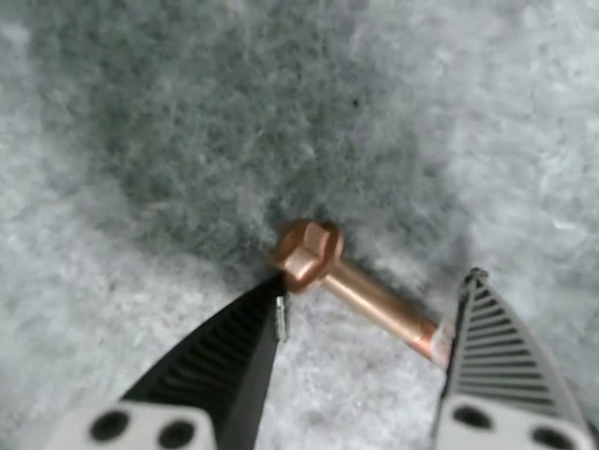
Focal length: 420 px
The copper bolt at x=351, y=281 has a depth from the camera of 11.5 cm.
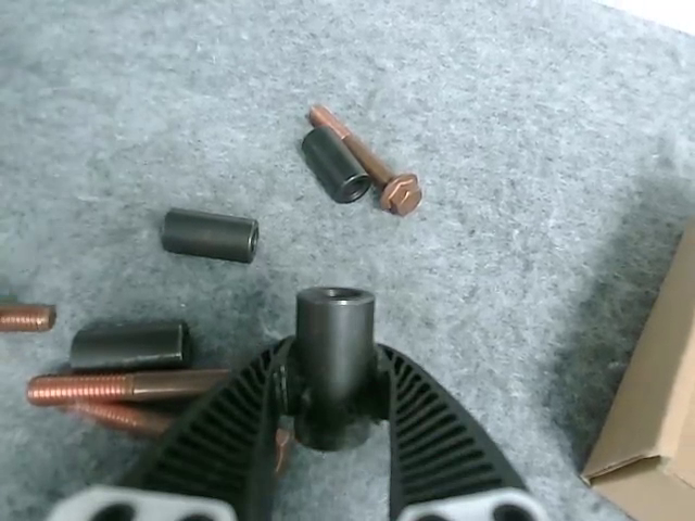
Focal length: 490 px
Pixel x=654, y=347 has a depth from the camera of 17.7 cm.
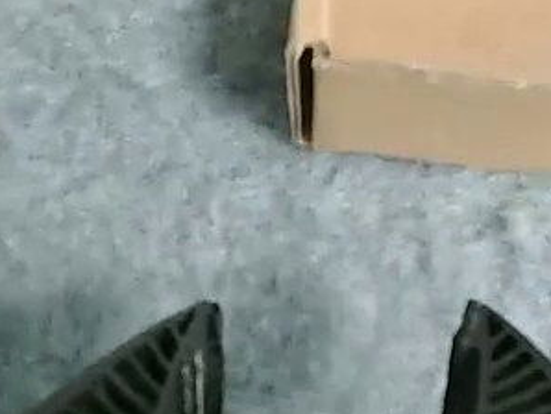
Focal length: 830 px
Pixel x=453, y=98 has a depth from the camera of 13.9 cm.
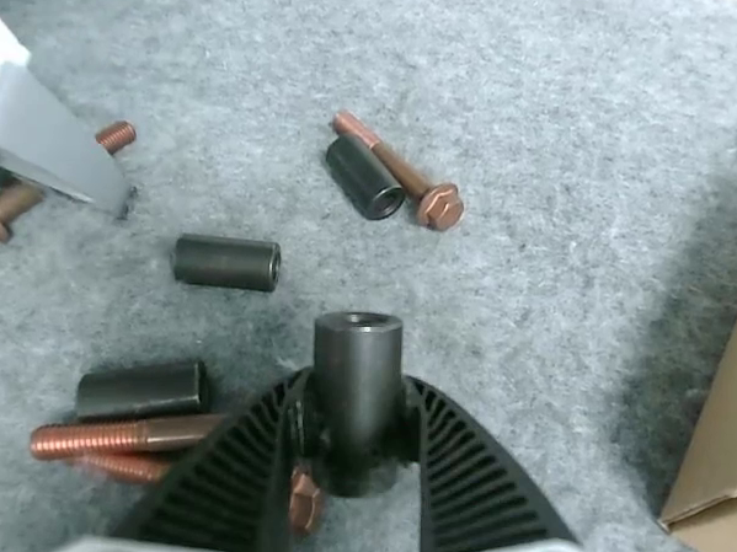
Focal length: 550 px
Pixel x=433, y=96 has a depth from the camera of 26.2 cm.
